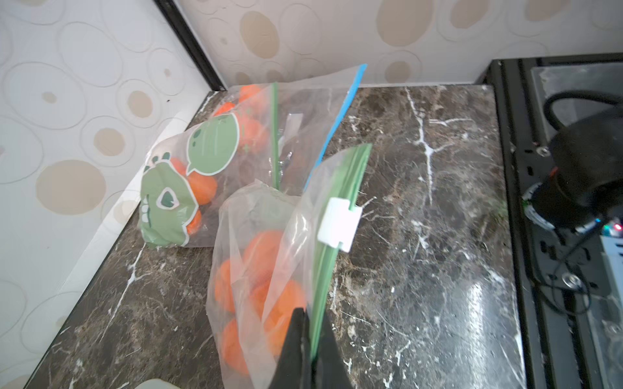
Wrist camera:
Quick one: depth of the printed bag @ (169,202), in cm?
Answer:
Around 38.4 cm.
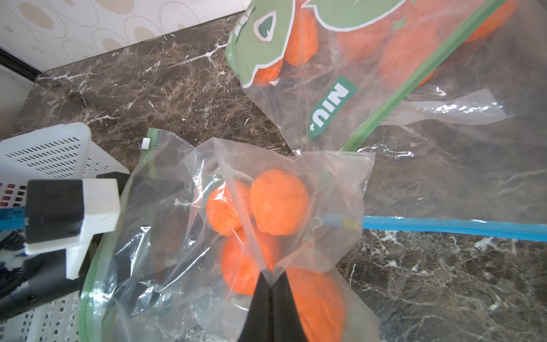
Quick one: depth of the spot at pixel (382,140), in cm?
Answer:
Around 26.6 cm.
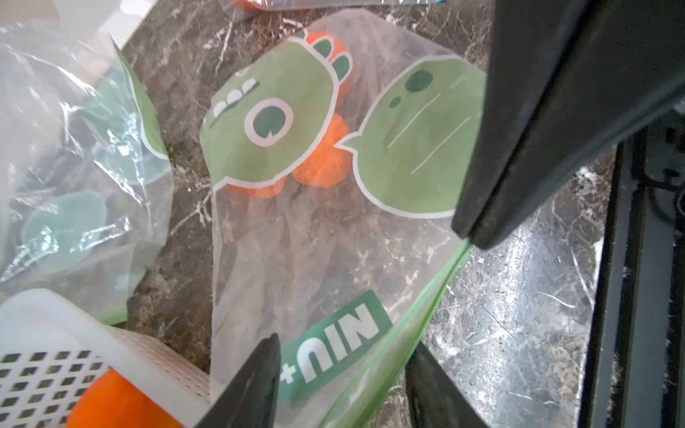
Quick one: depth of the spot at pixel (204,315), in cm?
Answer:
Around 25.4 cm.
